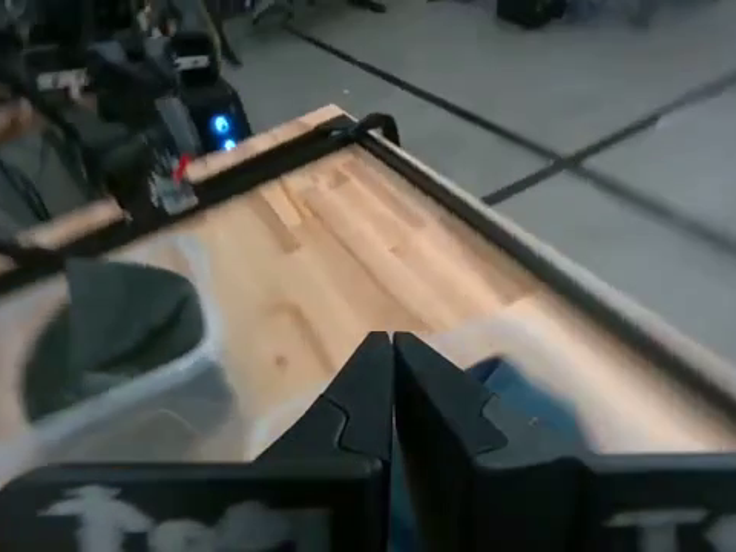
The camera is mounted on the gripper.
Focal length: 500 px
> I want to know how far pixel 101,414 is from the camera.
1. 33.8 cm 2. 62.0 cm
1. 33.8 cm
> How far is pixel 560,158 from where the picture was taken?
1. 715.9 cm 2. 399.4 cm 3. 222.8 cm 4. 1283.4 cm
3. 222.8 cm
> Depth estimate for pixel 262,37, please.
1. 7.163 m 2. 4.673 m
2. 4.673 m
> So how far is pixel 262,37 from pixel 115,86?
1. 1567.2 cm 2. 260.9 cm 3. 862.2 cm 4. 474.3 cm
4. 474.3 cm
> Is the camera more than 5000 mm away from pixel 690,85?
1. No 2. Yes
1. No
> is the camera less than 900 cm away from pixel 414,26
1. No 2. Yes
2. Yes
